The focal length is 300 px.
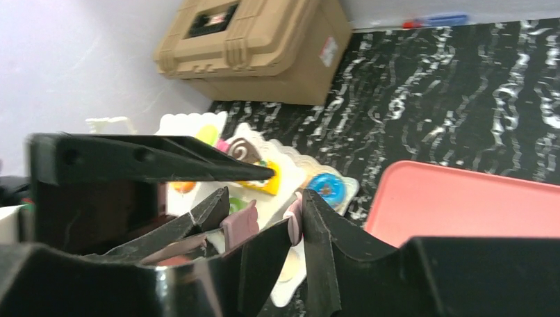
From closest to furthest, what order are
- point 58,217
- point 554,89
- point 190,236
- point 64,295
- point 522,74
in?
point 64,295 < point 190,236 < point 58,217 < point 554,89 < point 522,74

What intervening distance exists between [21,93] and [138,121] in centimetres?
25.1

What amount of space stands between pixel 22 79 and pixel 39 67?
1.69 inches

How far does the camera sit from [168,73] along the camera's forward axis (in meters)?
0.74

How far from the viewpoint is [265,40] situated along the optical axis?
492 mm

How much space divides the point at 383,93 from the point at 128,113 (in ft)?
2.12

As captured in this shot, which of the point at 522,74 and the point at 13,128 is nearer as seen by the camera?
the point at 522,74

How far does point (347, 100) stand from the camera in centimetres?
61.5

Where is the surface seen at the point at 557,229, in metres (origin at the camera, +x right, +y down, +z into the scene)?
(0.324, 0.083, 0.347)

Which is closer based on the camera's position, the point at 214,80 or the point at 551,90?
the point at 551,90

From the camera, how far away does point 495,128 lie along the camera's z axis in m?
0.43

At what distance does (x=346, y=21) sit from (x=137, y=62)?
54.0cm

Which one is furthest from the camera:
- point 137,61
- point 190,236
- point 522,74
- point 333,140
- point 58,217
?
point 137,61

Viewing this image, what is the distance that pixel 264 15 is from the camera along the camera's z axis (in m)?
0.51

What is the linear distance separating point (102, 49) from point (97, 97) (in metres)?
0.12

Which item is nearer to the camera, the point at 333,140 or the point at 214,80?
the point at 333,140

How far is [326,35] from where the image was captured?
600 millimetres

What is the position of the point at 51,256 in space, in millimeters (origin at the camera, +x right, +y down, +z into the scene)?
(-25, 11, 33)

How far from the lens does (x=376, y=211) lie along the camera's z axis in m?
0.48

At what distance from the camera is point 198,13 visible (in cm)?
69.6

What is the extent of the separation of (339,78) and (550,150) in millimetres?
384

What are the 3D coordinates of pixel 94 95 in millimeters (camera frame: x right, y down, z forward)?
(-458, -155, 739)

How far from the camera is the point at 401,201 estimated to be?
1.525ft
